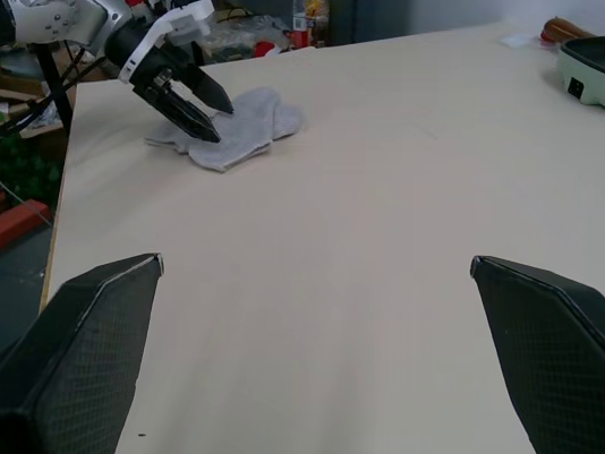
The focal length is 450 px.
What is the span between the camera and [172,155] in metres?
0.466

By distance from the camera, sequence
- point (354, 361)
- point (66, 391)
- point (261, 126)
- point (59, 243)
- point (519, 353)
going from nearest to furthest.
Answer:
point (66, 391), point (519, 353), point (354, 361), point (59, 243), point (261, 126)

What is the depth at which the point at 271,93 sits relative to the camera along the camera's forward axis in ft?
1.849

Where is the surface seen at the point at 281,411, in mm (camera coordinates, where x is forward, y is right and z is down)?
(229, -11, 96)

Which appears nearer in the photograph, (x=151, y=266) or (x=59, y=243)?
(x=151, y=266)

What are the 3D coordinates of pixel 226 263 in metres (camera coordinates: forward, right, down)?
(0.326, -0.056, 0.027)

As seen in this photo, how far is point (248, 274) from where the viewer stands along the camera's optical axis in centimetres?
31.4

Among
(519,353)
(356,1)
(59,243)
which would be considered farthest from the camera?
(356,1)

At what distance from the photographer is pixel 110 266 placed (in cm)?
8.6

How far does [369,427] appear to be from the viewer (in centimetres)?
21.7

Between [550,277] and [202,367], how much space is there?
214 mm

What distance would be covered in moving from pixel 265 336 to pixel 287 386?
3.7 cm

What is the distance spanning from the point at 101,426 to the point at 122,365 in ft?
0.038

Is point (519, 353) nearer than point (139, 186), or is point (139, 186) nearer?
point (519, 353)

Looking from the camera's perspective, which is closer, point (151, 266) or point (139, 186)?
point (151, 266)

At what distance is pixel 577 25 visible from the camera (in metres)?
0.735

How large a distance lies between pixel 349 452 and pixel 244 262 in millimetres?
156

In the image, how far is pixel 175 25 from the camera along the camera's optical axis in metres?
0.411

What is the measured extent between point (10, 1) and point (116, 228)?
0.208 meters

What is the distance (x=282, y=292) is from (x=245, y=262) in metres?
0.044

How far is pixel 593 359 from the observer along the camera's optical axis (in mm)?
64

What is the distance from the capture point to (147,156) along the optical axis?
0.468 metres

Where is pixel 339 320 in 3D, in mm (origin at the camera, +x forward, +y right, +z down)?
(273, 22, 58)
